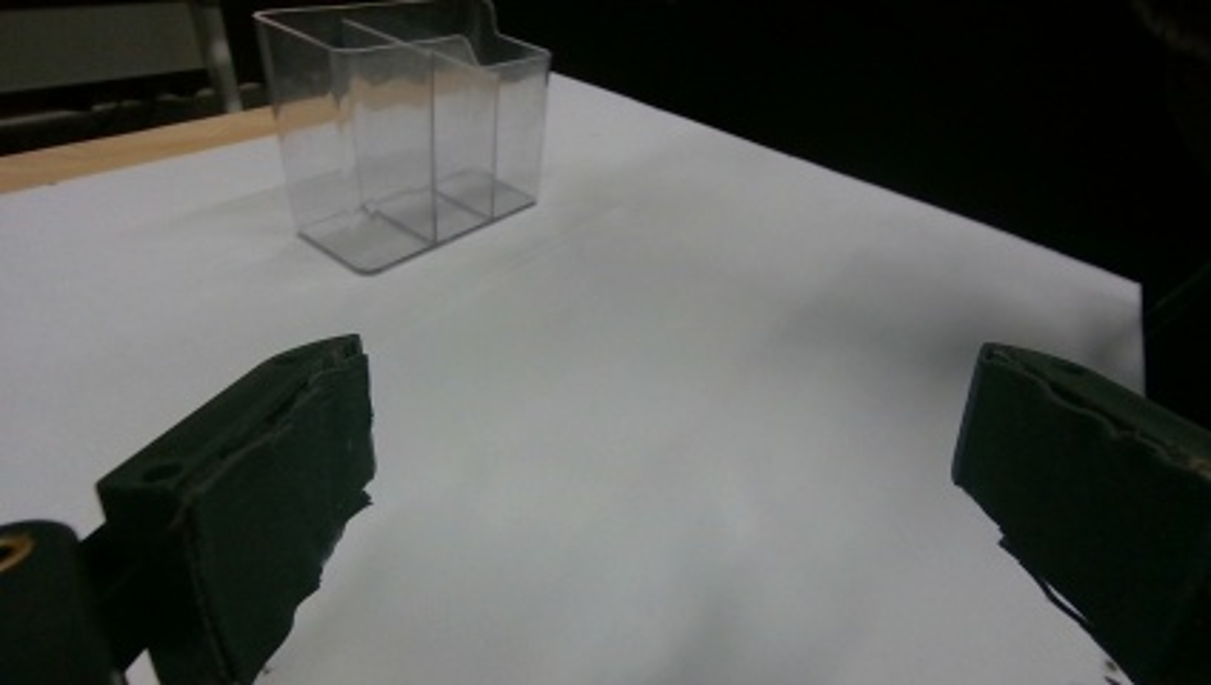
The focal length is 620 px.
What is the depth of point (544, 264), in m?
0.324
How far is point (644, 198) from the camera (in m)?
0.401
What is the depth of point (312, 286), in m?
0.283
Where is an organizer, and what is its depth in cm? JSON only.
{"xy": [406, 92], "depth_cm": 26.5}
